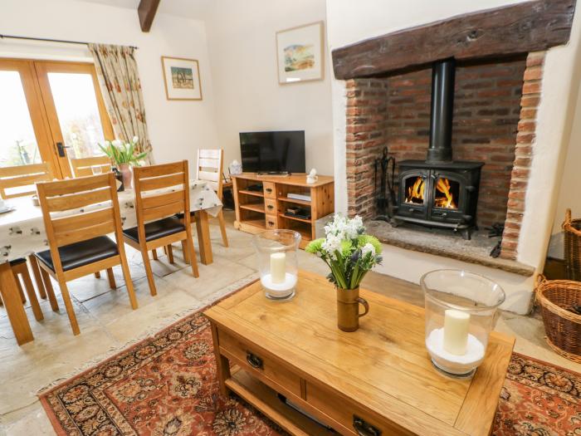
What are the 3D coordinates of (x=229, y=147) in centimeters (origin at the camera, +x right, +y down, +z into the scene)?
(-90, -104, 491)

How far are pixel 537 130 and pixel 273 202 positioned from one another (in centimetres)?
230

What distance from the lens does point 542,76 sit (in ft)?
5.84

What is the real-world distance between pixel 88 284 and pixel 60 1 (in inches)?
116

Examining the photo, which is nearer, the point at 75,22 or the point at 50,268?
the point at 50,268

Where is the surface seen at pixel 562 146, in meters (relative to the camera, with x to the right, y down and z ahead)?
(1.50, -0.39, 1.84)

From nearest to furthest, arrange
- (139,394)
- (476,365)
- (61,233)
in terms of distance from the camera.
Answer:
(476,365) → (139,394) → (61,233)

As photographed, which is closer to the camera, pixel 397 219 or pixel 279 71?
pixel 397 219

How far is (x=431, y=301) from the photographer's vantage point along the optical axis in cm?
110

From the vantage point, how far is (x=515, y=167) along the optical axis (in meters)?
1.95

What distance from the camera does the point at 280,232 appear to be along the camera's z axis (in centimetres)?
167

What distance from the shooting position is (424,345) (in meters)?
1.16

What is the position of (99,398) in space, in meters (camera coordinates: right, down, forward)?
(-0.92, 0.87, 1.61)

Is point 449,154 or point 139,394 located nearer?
point 139,394

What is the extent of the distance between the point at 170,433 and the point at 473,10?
2653mm

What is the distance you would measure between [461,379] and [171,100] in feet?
14.8

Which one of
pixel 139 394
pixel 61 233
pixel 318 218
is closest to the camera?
pixel 139 394

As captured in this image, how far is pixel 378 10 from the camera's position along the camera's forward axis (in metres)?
2.25

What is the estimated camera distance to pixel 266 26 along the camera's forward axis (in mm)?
3902

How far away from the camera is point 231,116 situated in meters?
4.72

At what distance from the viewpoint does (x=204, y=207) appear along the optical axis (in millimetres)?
2779

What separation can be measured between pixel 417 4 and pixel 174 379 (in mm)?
2591

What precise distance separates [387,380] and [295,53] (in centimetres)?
354
